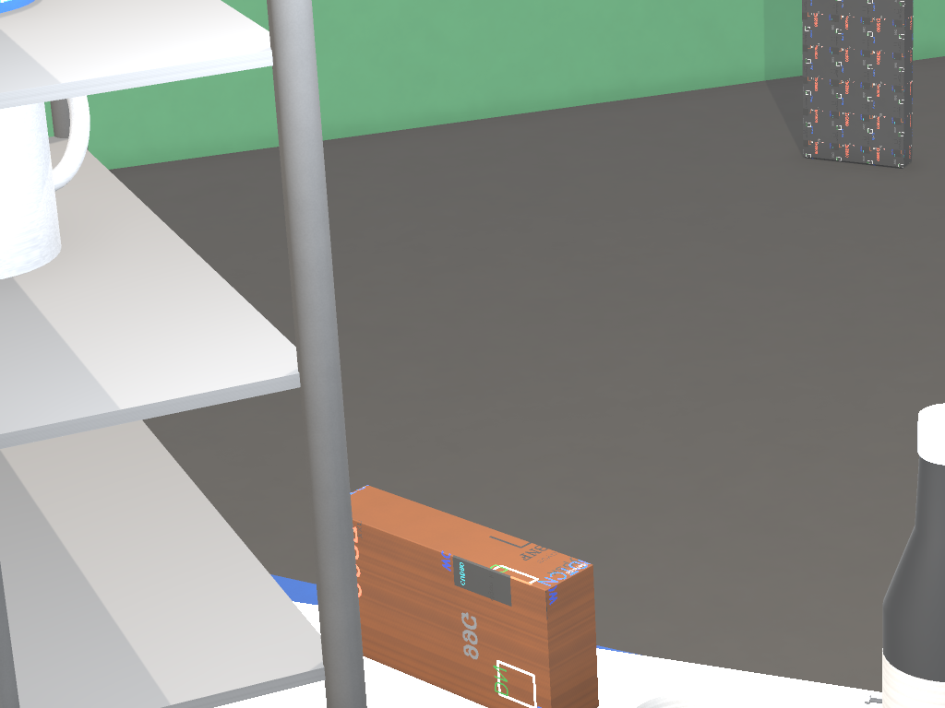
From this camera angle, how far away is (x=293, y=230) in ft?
3.440

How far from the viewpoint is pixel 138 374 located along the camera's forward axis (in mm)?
1083

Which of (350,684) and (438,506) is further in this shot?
(438,506)

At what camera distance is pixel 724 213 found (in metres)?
4.150

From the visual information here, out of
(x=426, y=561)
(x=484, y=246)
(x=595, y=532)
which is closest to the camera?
(x=426, y=561)

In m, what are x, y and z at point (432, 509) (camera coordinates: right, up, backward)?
(-0.022, -0.085, -1.413)

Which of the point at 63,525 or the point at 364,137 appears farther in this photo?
the point at 364,137

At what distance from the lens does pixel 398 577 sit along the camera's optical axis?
1395mm

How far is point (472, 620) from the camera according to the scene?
1.363m

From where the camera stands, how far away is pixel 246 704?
4.577 ft

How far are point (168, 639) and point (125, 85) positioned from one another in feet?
0.914

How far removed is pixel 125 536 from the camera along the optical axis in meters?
1.261

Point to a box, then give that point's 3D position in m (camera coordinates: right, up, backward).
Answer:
[472,607], at (0.000, -0.133, -1.359)

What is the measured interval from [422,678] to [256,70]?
10.689ft

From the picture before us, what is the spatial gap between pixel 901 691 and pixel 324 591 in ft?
0.878

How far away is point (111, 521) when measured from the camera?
127.9 centimetres

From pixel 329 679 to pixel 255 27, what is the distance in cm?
28.5

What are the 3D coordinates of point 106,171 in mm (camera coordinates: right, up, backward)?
(-192, 96, -1357)
